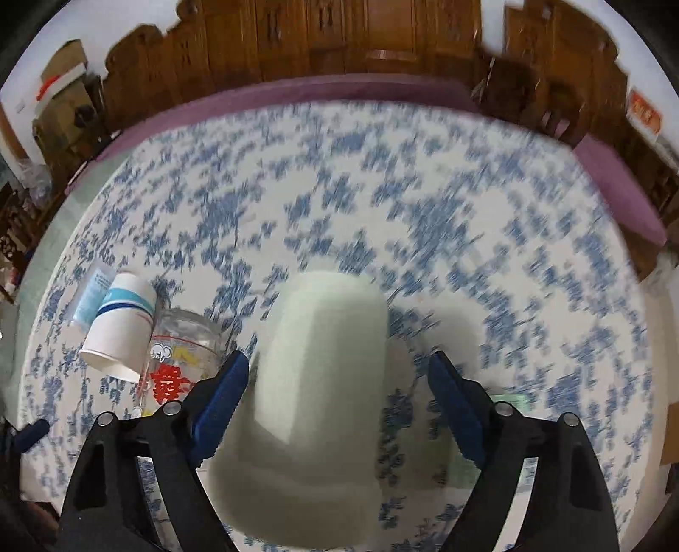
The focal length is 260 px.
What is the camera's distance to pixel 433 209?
243 mm

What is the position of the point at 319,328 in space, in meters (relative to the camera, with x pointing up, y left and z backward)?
(-0.021, 0.009, -0.124)

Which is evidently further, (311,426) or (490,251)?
(490,251)

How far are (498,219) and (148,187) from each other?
0.508 m

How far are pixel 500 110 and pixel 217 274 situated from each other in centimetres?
75.3

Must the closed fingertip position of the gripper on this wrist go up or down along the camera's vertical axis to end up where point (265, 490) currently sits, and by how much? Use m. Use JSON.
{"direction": "down", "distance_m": 0.053}

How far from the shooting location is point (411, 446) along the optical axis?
5.80 inches

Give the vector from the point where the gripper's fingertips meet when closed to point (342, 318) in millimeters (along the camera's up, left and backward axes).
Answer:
(20, -1, 0)

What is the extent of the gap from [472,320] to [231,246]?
0.749 ft

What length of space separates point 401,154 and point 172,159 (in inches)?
15.51

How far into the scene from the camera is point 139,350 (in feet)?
0.539

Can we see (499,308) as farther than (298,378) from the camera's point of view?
Yes

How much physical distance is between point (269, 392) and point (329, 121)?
0.387m

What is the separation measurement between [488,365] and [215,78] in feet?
4.574

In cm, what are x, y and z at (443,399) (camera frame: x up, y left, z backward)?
(-4.5, -4.2, -9.0)

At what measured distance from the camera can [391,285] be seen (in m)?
0.207

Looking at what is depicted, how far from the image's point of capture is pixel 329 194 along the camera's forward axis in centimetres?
26.3

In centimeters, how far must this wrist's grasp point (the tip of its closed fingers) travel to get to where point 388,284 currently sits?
9.5

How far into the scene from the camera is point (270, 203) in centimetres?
26.6

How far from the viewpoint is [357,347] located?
4.93 inches

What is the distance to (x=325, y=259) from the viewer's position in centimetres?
22.4

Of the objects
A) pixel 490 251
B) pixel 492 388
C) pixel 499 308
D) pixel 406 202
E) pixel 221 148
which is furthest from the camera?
pixel 221 148

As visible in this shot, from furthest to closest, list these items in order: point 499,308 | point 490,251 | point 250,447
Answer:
point 490,251, point 499,308, point 250,447

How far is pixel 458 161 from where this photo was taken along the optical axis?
28.0 centimetres

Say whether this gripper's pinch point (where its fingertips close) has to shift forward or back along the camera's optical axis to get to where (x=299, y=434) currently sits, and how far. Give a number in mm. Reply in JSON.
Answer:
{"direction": "back", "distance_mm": 30}

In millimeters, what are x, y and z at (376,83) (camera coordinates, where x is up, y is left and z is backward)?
(703, -131, -699)

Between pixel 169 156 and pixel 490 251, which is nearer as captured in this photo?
pixel 490 251
